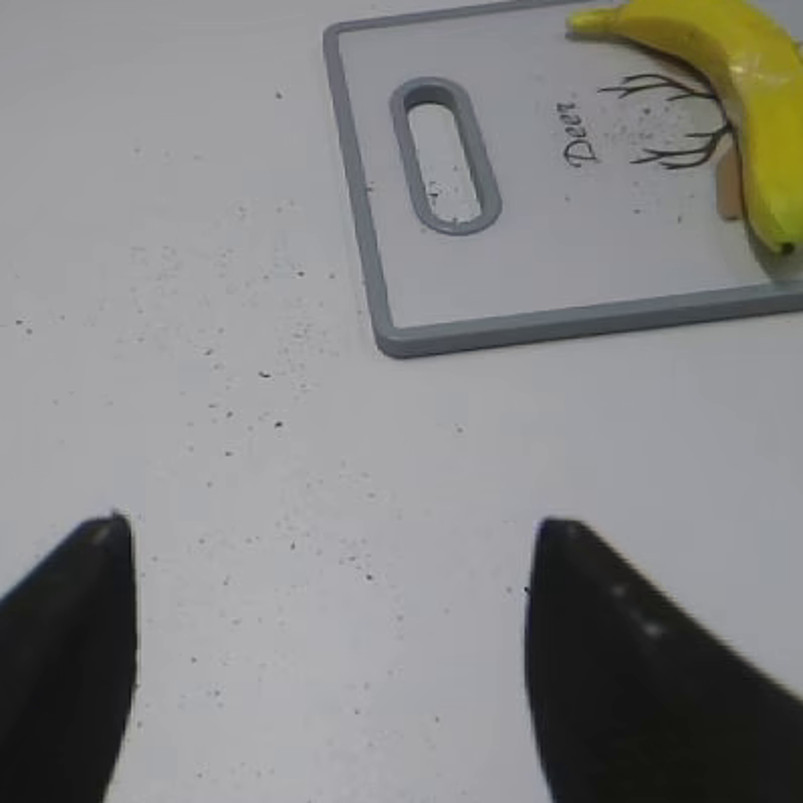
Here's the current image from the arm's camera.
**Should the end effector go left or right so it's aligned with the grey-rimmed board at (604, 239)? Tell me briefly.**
Looks like right.

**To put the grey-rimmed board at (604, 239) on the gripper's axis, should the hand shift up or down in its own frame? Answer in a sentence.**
It's down.

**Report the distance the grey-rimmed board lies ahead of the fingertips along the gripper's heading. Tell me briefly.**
0.322 meters forward.

